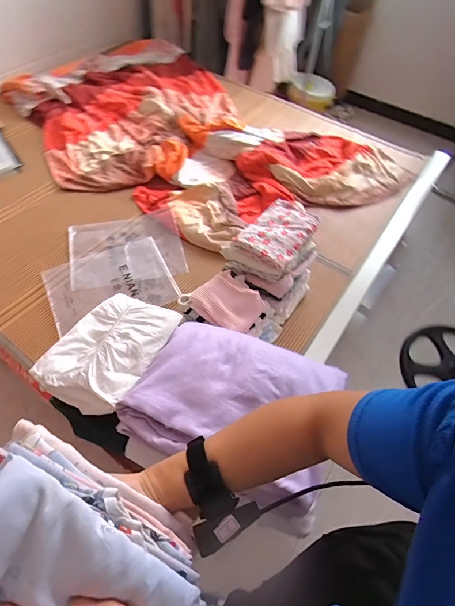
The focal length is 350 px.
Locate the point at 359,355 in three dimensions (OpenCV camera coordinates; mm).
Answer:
(577, 228, 1521)

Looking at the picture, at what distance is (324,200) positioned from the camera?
1.434 meters

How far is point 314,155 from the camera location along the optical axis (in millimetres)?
1630

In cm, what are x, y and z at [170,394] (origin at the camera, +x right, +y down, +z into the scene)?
(-11.4, 18.3, 69.5)

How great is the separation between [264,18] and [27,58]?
1342mm

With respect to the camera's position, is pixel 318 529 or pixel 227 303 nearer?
pixel 318 529

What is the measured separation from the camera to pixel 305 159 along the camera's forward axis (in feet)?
5.263

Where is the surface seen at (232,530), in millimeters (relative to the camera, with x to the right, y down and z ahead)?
(5, 230, 350)

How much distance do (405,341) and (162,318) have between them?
46.35 inches

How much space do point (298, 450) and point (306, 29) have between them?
9.140 ft

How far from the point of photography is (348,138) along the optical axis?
1.717 meters

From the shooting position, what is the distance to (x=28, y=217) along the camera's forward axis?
136.2cm

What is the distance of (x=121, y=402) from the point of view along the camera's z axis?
69.1 centimetres

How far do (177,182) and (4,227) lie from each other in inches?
27.15

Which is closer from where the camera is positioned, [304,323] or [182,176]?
[304,323]

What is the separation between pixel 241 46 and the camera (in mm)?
2209

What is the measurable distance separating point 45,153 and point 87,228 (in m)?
0.529

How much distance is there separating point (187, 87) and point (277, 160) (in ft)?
3.237

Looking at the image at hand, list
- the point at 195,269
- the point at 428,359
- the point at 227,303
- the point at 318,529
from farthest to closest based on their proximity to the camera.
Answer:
the point at 428,359 > the point at 195,269 > the point at 227,303 > the point at 318,529

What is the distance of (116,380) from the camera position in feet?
2.432

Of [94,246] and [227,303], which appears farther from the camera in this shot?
[94,246]

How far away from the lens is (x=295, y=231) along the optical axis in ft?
3.285

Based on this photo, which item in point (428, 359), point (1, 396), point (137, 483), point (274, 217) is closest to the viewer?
point (137, 483)
